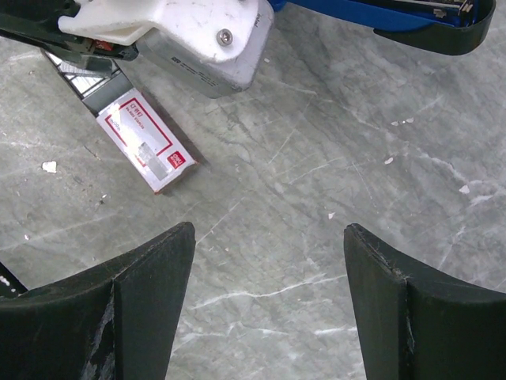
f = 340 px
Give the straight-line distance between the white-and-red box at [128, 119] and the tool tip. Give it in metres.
approx. 0.153m
